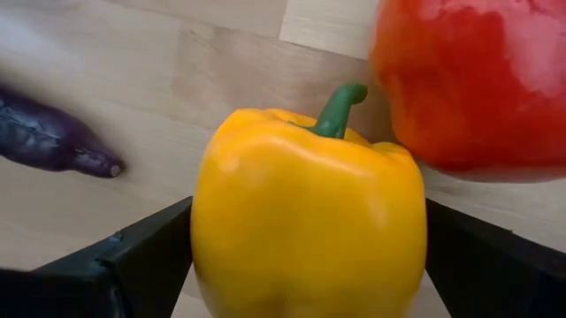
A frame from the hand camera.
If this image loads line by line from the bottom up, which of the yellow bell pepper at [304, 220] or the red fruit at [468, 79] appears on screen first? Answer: the yellow bell pepper
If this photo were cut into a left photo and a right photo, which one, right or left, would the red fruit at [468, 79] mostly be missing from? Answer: left
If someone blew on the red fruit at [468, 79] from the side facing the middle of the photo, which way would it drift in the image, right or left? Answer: right
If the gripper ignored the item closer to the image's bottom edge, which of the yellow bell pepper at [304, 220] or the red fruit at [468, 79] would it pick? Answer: the red fruit
